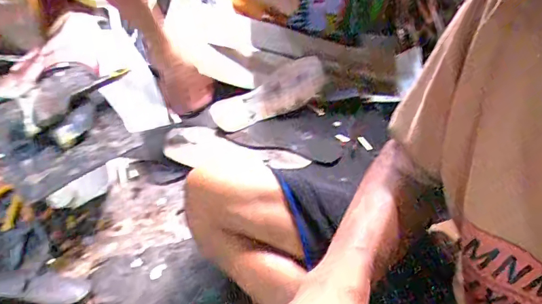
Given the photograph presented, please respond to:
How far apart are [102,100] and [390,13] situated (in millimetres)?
580

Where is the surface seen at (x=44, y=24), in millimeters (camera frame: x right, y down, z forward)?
(-536, -303, 1014)

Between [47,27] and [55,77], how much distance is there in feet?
1.15

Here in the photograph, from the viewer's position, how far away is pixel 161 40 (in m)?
0.90

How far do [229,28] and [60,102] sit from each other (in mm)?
496

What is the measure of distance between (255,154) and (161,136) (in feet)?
0.57

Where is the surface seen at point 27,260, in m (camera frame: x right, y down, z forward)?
(-0.357, 0.159, 0.629)

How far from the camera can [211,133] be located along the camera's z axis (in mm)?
799

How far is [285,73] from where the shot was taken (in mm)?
832

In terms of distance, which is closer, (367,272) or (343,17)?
(367,272)

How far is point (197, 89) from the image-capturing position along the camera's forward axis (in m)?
0.80

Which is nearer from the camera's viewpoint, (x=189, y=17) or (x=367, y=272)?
(x=367, y=272)

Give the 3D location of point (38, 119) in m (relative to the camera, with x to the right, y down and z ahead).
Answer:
(-0.357, -0.051, 0.657)

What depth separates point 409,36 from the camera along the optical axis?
90.2 cm

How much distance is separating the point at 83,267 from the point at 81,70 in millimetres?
364

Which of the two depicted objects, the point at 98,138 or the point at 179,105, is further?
the point at 179,105

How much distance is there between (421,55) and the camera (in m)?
0.88

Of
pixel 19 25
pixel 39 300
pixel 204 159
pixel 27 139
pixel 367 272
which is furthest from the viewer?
pixel 19 25

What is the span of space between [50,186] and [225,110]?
0.33 metres

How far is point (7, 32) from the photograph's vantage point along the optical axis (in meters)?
1.01

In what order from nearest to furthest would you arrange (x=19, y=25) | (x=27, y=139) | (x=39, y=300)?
(x=39, y=300) → (x=27, y=139) → (x=19, y=25)

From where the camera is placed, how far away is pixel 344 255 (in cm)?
33.1

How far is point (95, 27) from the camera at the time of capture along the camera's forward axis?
0.96 meters
